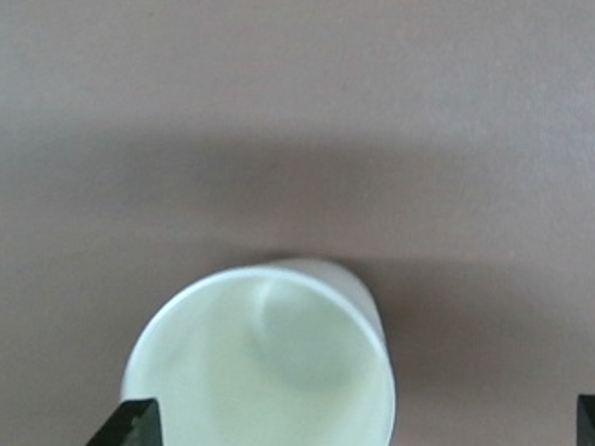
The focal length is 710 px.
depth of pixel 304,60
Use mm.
About 275 mm.
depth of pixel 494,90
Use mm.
About 261 mm.
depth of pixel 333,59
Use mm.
About 272 mm.
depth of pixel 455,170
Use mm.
About 267 mm.
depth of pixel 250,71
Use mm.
About 280 mm.
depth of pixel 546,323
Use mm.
About 266 mm.
